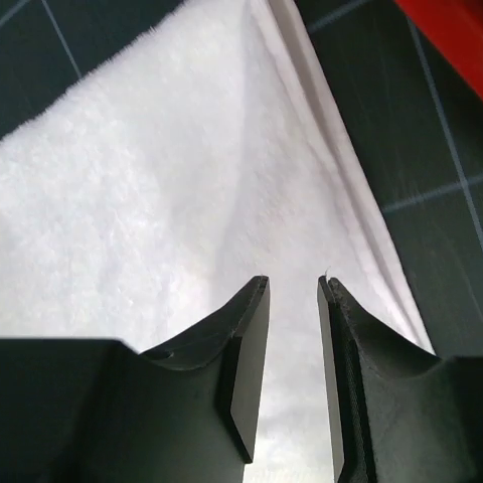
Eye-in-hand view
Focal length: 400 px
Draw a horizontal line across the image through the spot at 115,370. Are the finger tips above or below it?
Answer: Above
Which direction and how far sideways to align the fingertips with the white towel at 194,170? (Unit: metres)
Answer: Left: 0.067m
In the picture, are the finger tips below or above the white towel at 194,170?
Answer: Below
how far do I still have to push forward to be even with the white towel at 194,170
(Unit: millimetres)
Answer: About 120mm
